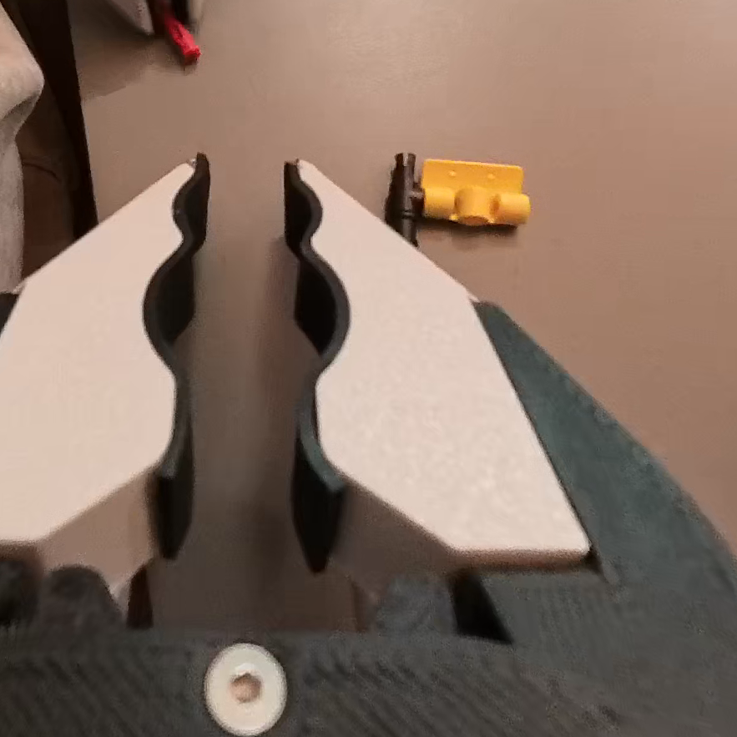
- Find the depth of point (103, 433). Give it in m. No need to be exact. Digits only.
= 0.07
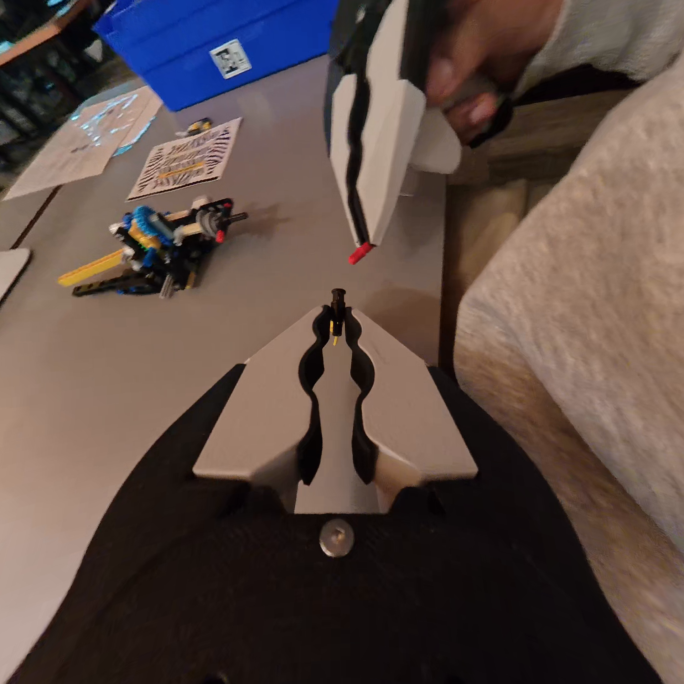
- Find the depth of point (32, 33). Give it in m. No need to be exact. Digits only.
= 1.43
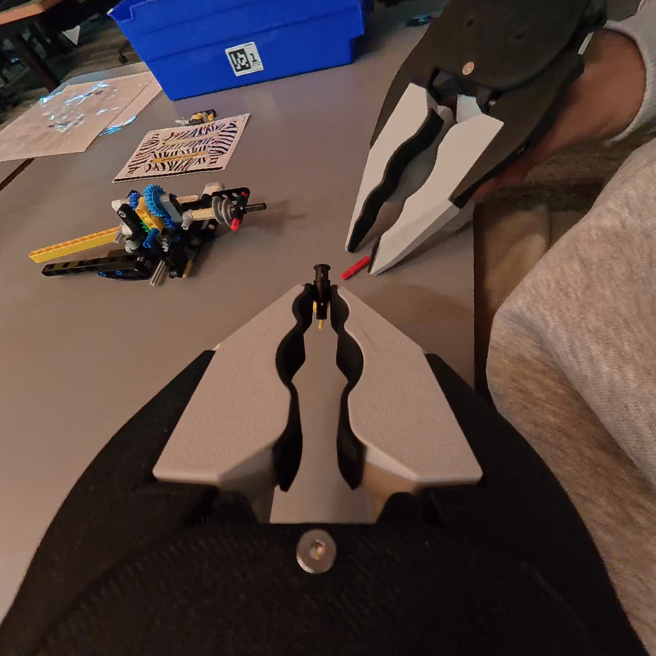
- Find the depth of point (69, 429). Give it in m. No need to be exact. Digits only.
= 0.21
